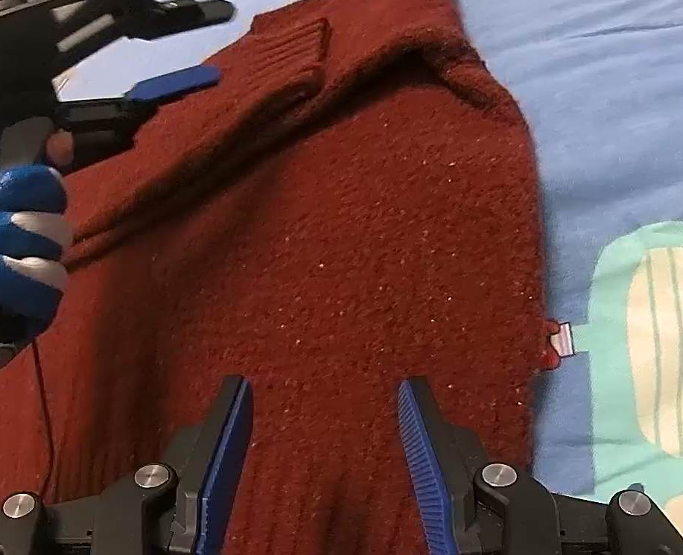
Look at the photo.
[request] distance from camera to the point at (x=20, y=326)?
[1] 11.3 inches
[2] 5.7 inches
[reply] [2]
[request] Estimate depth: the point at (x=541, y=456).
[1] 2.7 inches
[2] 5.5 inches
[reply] [2]
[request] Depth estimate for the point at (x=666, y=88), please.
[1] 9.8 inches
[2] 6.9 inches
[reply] [2]
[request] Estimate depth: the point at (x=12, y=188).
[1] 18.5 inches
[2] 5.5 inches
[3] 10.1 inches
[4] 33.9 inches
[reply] [2]
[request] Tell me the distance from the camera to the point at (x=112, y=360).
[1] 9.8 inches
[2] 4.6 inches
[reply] [1]
